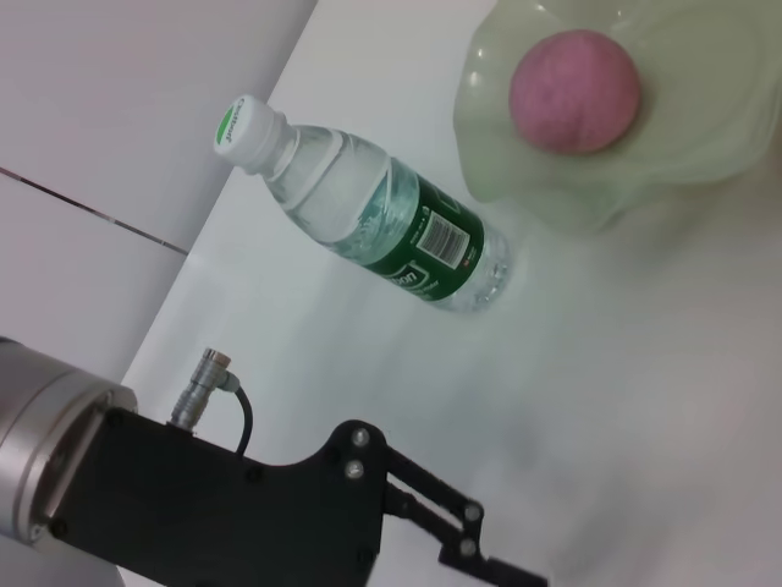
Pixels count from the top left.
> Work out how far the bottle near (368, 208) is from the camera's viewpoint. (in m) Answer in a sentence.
The bottle near (368, 208) lies at roughly 0.368 m from the camera.
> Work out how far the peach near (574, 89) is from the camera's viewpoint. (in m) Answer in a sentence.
The peach near (574, 89) lies at roughly 0.375 m from the camera.
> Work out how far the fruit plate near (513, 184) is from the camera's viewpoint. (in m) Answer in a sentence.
The fruit plate near (513, 184) lies at roughly 0.389 m from the camera.
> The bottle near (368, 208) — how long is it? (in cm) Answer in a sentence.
In real life, the bottle near (368, 208) is about 18.0 cm long.
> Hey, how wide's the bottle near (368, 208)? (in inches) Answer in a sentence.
The bottle near (368, 208) has a width of 2.3 in.
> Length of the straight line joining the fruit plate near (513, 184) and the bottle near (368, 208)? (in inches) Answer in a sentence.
Between the fruit plate near (513, 184) and the bottle near (368, 208), the distance is 3.1 in.
